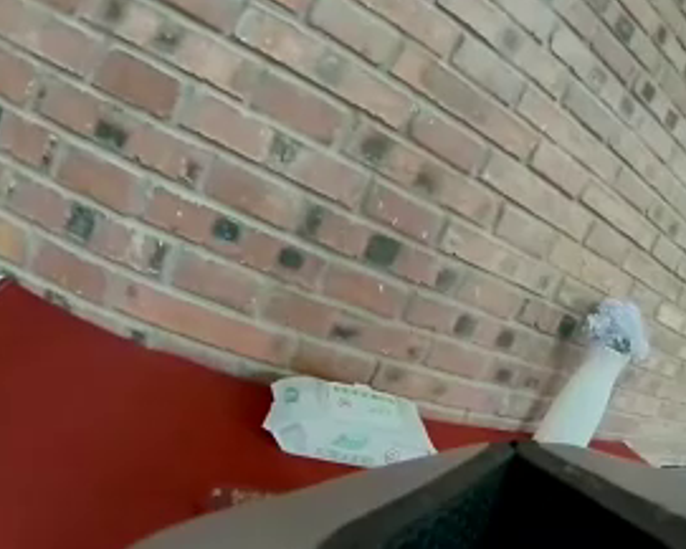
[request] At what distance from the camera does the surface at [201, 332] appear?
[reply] 21in
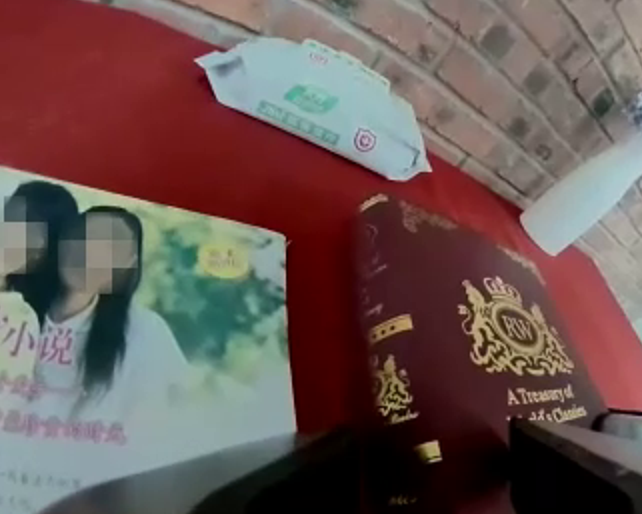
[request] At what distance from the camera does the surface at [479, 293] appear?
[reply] 5in
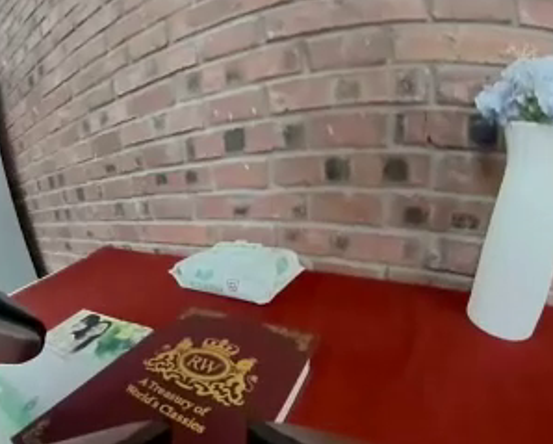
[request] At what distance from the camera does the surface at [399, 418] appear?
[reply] 8in
